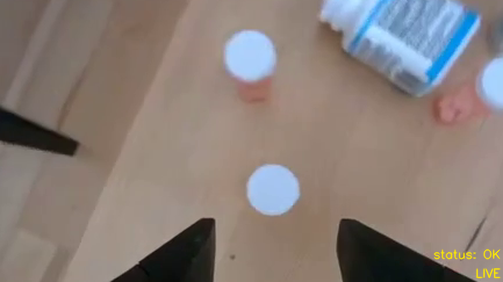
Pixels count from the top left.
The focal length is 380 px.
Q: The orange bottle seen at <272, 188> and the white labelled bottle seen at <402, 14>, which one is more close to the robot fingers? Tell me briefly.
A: It's the orange bottle that's closer.
